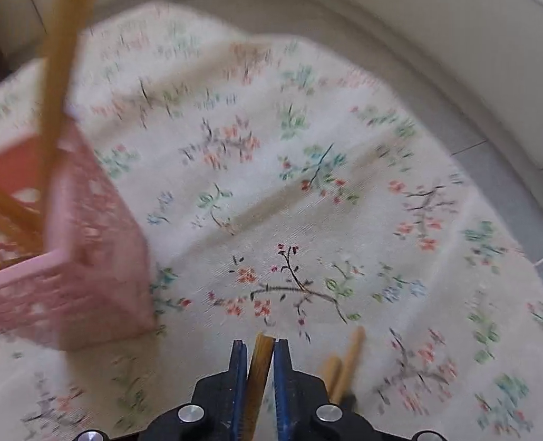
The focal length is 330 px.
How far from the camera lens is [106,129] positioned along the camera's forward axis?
0.23 meters

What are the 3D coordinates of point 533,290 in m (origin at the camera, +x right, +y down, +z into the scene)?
(0.195, 0.042, 0.178)

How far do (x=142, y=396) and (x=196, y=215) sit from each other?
11.2 cm

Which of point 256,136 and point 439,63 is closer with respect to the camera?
point 256,136

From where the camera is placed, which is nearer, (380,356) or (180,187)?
(380,356)

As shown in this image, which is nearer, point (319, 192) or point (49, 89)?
point (49, 89)

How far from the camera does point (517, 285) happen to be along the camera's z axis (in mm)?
180

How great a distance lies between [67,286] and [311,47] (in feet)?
1.02

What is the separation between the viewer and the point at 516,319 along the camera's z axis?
168 mm

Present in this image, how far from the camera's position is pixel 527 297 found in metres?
0.18

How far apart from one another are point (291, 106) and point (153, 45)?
174 millimetres

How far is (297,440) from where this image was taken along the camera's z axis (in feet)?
0.22

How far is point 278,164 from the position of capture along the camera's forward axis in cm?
21.6

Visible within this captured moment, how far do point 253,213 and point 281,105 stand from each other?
0.341 feet

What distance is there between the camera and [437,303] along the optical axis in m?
0.17

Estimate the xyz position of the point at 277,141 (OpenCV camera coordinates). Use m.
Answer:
(0.004, -0.057, 0.228)

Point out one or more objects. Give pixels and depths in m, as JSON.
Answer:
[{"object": "pink lattice basket", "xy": [88, 264], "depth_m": 0.097}, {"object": "floral tablecloth", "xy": [289, 149], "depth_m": 0.224}]

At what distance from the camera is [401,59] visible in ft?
2.47
